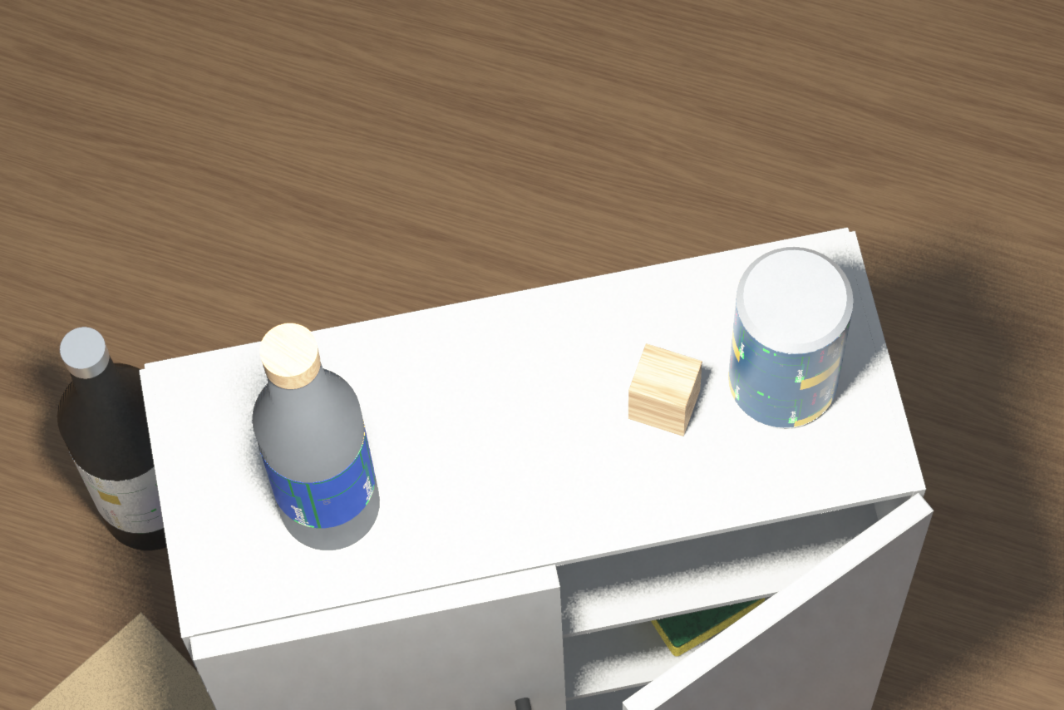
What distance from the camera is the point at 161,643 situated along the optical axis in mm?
2050

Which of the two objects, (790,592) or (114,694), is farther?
(114,694)

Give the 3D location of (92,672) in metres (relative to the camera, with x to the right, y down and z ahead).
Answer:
(-0.323, 0.233, 2.043)

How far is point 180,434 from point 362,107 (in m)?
0.635

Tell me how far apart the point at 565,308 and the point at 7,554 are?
61.3cm

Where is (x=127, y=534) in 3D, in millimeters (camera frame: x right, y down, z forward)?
(-302, 135, 2080)

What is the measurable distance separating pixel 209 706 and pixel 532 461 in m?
0.479

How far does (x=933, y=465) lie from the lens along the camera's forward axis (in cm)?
211.9

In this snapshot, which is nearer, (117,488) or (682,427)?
(682,427)

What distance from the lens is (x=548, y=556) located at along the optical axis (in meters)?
1.637

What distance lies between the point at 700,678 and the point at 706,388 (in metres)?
0.180

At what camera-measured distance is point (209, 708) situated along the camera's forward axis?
2030 mm

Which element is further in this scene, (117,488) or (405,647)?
(117,488)

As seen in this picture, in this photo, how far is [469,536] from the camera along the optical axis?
1643mm

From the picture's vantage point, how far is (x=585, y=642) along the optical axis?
6.280ft

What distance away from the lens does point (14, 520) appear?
2121mm

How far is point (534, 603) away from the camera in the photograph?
1.649 metres

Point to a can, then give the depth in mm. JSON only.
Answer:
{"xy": [789, 336], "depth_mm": 1555}
